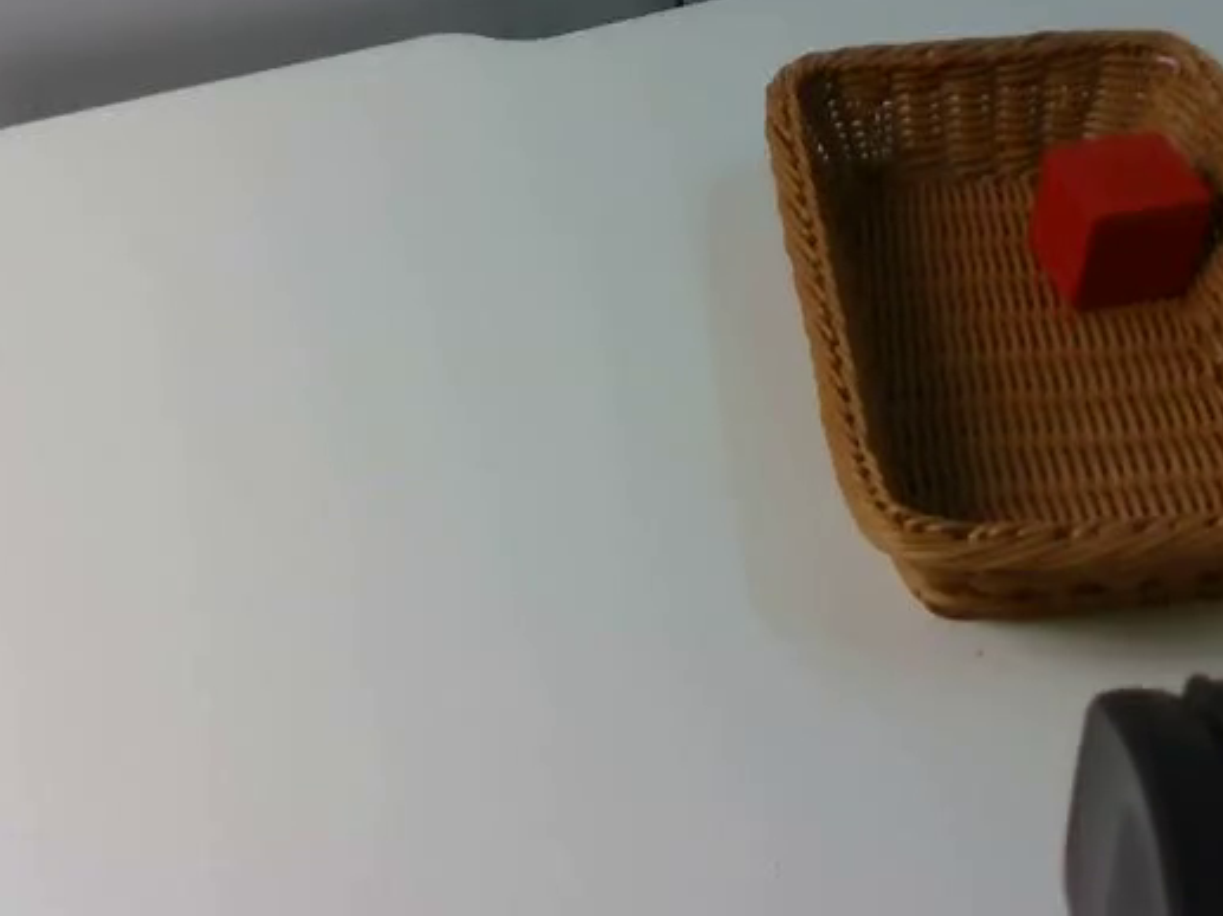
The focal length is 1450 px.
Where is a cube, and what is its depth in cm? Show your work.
Location: (1122, 216)
Edges: (1032, 231), (1214, 207)
Span in the image = √((1214 − 1032)² + (231 − 207)²) = 184 px
True span ≈ 7.6 cm
Distance from the camera = focal length × true span / span in the image = 1450 × 7.6 / 184 = 59.9 cm
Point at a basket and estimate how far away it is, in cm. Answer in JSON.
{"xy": [1070, 313], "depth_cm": 61.5}
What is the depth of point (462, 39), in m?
0.811
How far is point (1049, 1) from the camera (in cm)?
80.5
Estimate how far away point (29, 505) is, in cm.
56.9
